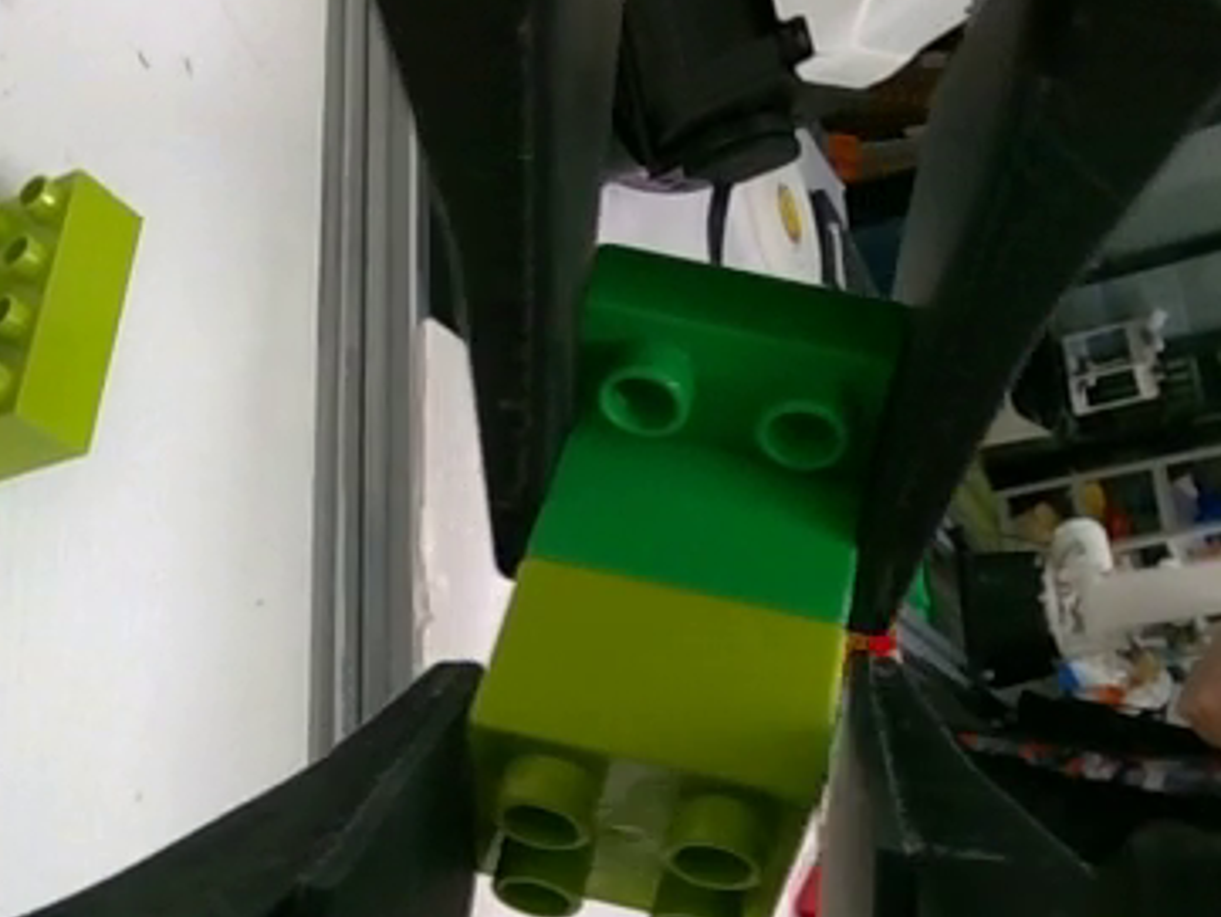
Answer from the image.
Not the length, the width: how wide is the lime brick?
My estimate is 3.1 cm.
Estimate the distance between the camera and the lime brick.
Roughly 12.1 cm from the viewpoint.
